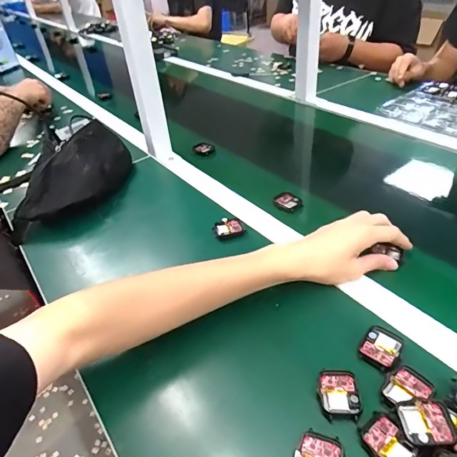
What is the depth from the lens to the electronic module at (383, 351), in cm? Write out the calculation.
Edges: (363, 337), (399, 359)
Actual size across the view ≈ 4.3 cm
Size in pixels = √((399 − 363)² + (359 − 337)²) = 42 px
Focal length ≈ 360 px
Distance = focal length × actual size ÷ size in pixels = 360 × 4.3 ÷ 42 = 36.9 cm
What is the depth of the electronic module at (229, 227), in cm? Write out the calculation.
Edges: (213, 232), (243, 224)
Actual size across the view ≈ 4.6 cm
Size in pixels = √((243 − 213)² + (232 − 224)²) = 31 px
Distance = focal length × actual size ÷ size in pixels = 360 × 4.6 ÷ 31 = 53.4 cm
